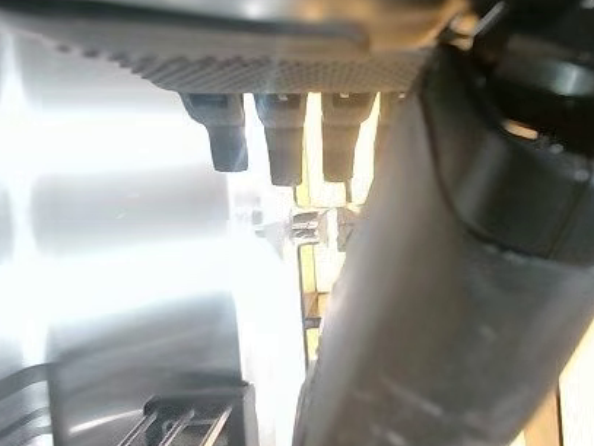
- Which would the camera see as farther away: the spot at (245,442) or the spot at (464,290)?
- Depth comparison of the spot at (245,442) and the spot at (464,290): the farther is the spot at (245,442).
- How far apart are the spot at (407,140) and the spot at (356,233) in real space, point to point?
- The 3D distance between the spot at (407,140) and the spot at (356,233) comes to 0.7 inches.
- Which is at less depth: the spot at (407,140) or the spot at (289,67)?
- When the spot at (407,140) and the spot at (289,67) are compared by distance to the camera, the closer is the spot at (407,140).
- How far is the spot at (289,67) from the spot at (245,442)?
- Taking depth into account, the spot at (289,67) and the spot at (245,442) are 13.8 inches apart.
